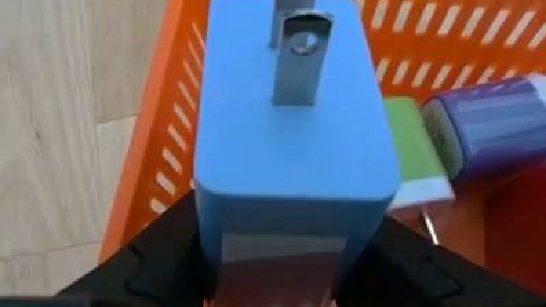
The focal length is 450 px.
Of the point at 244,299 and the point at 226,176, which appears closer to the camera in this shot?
the point at 226,176

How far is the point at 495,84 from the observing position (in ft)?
0.478

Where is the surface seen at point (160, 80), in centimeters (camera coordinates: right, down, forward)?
(-2.9, -1.9, 11.3)

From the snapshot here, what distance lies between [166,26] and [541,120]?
0.113 meters

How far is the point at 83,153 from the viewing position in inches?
6.42

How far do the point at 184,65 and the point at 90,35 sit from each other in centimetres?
8.4

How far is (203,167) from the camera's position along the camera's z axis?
2.38 inches

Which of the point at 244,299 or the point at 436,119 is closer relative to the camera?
the point at 244,299

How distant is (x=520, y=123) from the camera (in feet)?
0.458

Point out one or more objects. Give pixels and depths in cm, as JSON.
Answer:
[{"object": "pale blue plug block", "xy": [294, 128], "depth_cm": 6.5}]

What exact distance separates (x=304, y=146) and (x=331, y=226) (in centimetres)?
1.2

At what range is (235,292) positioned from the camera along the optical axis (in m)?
0.084

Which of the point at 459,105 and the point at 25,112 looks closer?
the point at 459,105

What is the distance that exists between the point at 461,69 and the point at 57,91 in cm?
15.1

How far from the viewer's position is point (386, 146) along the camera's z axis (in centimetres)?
6.6

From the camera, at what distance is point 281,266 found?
0.249ft

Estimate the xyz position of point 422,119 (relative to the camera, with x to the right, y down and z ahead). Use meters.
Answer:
(0.046, -0.011, 0.146)

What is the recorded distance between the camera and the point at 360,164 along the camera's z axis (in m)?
0.063
